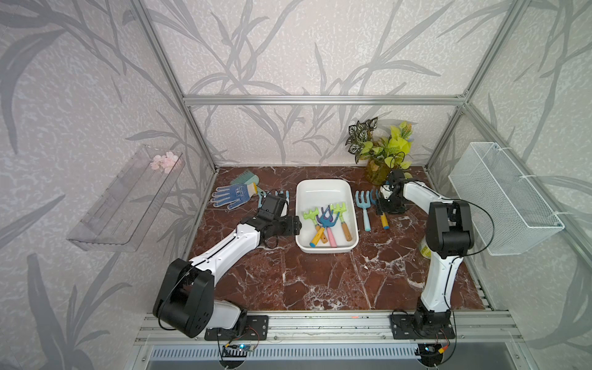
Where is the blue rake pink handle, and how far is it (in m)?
(326, 220), 0.997 m
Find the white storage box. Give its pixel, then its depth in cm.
(313, 193), 111.1 cm
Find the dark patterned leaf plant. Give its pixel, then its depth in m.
(359, 133), 1.055 m
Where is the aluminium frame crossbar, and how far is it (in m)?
(191, 101), 0.951 m
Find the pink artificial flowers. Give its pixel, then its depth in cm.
(169, 162), 76.6 cm
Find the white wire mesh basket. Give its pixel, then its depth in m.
(499, 218), 0.788 m
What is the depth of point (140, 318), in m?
0.753
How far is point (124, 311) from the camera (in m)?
0.693
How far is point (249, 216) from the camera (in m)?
0.644
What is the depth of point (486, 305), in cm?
81.9
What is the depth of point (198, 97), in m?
0.954
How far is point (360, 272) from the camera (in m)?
0.870
